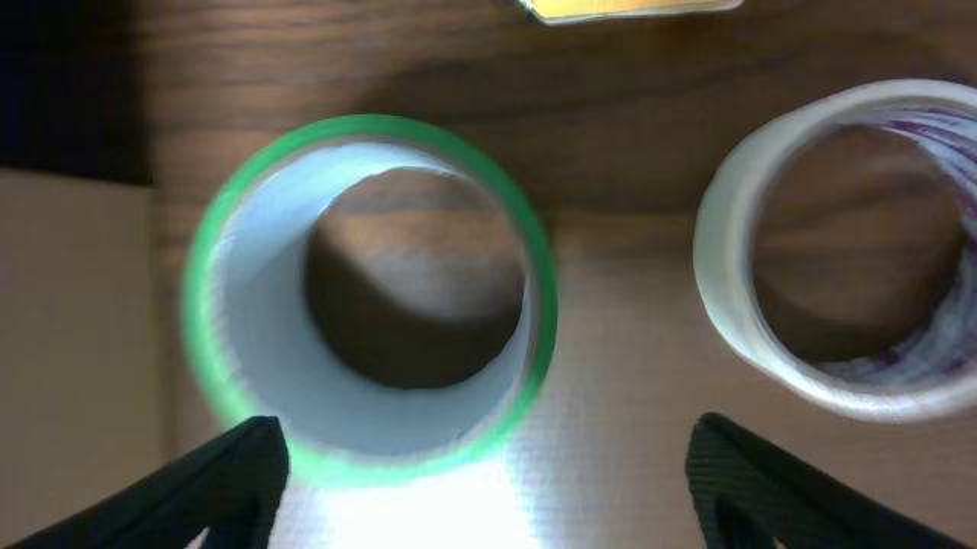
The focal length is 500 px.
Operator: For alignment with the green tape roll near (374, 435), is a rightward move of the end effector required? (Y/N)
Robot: N.
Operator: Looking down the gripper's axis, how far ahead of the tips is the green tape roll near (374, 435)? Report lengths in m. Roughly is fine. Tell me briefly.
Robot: Something like 0.03 m.
